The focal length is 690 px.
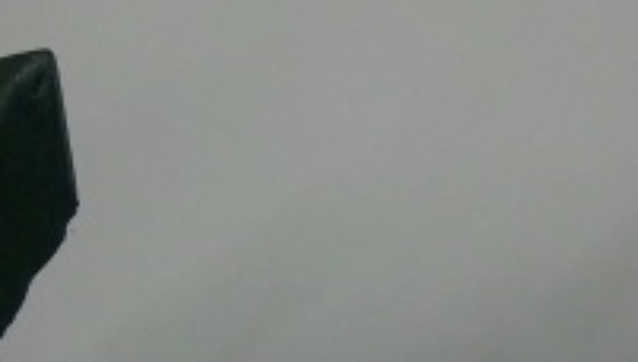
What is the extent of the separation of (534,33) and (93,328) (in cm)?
15.3

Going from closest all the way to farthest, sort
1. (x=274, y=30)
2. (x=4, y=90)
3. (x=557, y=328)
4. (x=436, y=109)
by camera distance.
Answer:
(x=4, y=90) → (x=557, y=328) → (x=436, y=109) → (x=274, y=30)

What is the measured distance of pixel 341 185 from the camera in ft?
0.61

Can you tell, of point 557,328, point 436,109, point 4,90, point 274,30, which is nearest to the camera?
point 4,90

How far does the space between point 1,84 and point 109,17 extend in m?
0.20

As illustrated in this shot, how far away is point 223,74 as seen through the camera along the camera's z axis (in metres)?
0.23

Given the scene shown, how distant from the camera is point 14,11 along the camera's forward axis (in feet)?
0.94

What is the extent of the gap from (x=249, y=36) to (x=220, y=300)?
10.7 centimetres

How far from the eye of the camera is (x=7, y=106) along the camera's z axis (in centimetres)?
8.0

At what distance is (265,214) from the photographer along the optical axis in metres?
0.18

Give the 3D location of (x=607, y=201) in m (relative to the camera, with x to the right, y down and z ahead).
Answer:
(0.070, 0.005, 0.166)

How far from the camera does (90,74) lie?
24.5 cm

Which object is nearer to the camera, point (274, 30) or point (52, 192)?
point (52, 192)

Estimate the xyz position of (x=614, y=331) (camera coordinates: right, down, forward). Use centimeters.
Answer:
(6.1, 3.1, 14.4)

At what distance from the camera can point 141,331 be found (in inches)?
6.62

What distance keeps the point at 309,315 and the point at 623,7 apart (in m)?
0.14

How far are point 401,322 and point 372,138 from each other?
59mm

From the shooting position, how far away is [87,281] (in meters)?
0.18

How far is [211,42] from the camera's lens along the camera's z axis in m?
0.24

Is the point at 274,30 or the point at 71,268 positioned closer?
the point at 71,268

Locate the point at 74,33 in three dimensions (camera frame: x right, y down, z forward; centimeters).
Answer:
(-9.5, -5.8, 26.6)

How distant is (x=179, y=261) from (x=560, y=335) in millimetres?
93

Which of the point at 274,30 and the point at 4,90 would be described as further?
the point at 274,30
